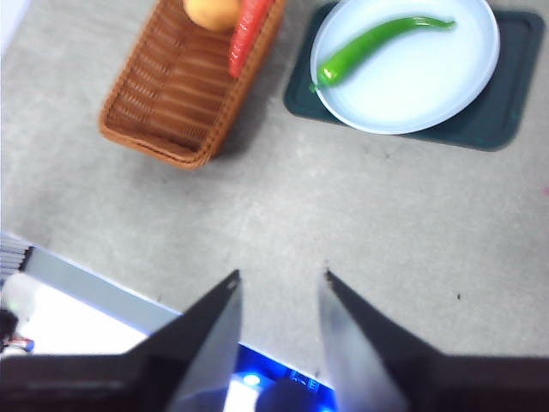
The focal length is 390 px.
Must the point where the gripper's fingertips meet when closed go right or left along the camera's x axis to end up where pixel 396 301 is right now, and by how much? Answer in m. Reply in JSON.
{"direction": "right", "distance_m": 0.116}

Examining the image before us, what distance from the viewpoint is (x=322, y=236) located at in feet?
1.442

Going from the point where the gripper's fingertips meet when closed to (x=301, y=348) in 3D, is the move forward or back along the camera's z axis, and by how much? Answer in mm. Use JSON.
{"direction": "forward", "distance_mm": 292}

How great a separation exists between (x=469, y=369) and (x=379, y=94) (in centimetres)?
43.3

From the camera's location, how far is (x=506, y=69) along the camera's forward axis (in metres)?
0.413

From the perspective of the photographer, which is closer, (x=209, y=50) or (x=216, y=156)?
(x=216, y=156)

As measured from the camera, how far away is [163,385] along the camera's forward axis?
0.210 feet

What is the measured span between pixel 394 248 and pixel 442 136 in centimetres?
13.1

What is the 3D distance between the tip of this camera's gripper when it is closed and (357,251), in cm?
31.0

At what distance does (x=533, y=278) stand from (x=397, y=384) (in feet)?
1.183

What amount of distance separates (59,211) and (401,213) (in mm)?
498

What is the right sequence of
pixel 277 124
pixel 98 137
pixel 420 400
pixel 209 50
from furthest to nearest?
pixel 98 137, pixel 209 50, pixel 277 124, pixel 420 400

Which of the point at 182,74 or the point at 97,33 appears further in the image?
the point at 97,33

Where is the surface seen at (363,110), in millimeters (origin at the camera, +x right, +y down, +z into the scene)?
(96, -111, 454)

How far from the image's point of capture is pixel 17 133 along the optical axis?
2.213 ft

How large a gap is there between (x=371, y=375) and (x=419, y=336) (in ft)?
1.090

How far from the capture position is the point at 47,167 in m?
0.625

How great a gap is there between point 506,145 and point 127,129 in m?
0.470

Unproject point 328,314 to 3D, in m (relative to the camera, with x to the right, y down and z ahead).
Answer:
(0.014, 0.032, 0.114)

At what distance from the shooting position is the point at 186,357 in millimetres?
76

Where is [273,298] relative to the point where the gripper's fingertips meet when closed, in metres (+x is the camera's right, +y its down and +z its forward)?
(-0.010, 0.077, 0.318)

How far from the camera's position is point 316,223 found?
1.464 feet

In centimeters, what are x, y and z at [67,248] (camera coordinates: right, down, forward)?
(-31.2, 6.4, 56.7)

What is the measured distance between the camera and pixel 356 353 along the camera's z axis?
9.1 cm

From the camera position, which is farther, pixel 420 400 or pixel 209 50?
pixel 209 50

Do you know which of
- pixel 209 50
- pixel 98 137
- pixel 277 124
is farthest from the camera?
pixel 98 137

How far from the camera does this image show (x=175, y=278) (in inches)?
19.37
